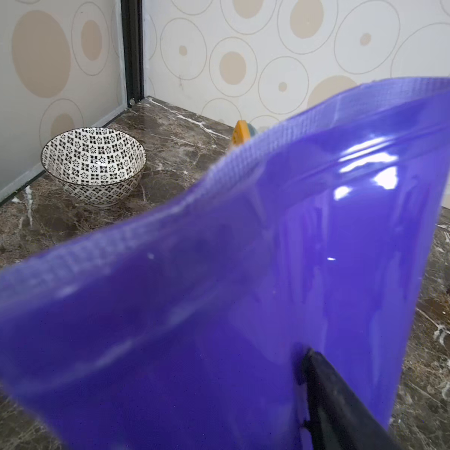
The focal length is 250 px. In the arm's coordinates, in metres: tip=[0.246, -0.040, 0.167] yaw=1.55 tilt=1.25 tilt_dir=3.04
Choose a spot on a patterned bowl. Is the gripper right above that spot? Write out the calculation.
Patterned bowl: pixel (94, 160)
Spot straight below the gripper: (180, 431)
Gap right in the image ≈ -0.161 m
Gap up in the image ≈ 0.281 m
Image right, in the arm's axes = (cos(yaw), sin(yaw)) = (cos(1.55), sin(1.55)) = (0.021, 1.000)
Image up, in the arm's axes = (-sin(yaw), cos(yaw)) = (-1.000, 0.021)
Move = gap right × image right + gap up × image up = -0.161 × (0.021, 1.000) + 0.281 × (-1.000, 0.021) = (-0.284, -0.155) m
Target = tip + move = (0.246, -0.040) + (-0.284, -0.155) = (-0.038, -0.195) m
Distance to move = √((-0.284)² + (-0.155)²) = 0.324 m
Lined up (within 0.02 m)? 0.324 ≥ 0.02, so no
